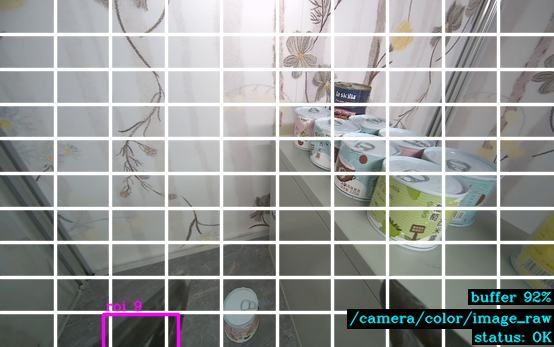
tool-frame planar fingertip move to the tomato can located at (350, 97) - right by 0.131 metres, then up by 0.040 metres
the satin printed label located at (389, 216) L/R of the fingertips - right
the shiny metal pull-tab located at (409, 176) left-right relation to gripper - right
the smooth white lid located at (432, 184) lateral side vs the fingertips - right
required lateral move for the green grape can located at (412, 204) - right
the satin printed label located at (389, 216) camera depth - 0.195 metres
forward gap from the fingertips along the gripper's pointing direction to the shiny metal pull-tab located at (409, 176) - 0.104 metres
